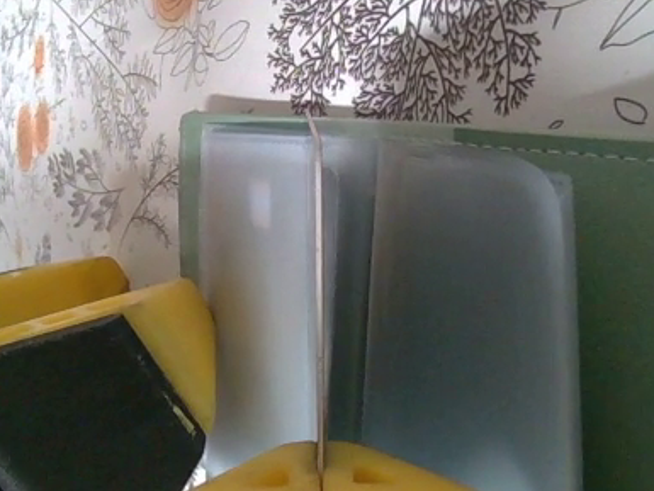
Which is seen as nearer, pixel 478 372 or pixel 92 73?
pixel 478 372

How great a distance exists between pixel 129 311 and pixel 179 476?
37 millimetres

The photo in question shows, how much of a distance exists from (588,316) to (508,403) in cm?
1.7

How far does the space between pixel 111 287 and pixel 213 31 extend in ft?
0.358

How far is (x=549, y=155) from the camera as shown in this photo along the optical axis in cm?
10.0

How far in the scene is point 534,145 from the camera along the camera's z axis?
102mm

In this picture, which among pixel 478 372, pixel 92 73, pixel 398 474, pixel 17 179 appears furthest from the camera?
pixel 17 179

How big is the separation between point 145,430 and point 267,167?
6.0 cm

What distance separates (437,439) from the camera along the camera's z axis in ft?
0.356

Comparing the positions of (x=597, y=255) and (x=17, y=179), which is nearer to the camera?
(x=597, y=255)

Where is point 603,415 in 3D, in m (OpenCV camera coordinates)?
(0.039, 0.024, 0.095)

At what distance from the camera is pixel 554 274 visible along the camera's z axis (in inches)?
3.51

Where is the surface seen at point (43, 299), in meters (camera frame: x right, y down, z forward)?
(-0.102, 0.020, 0.237)

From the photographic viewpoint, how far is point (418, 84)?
0.127m

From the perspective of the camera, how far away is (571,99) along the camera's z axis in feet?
0.331

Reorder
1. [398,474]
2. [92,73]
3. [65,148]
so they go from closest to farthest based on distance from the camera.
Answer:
[398,474] → [92,73] → [65,148]

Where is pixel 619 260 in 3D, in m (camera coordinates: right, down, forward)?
(0.040, 0.002, 0.091)

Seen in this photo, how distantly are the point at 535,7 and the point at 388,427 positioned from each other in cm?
7.4

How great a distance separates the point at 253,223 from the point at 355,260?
3.1 centimetres

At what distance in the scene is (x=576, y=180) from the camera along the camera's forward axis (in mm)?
96

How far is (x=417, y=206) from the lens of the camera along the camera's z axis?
108 millimetres

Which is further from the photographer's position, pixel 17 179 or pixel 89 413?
pixel 17 179

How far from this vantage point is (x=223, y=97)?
18.8 cm
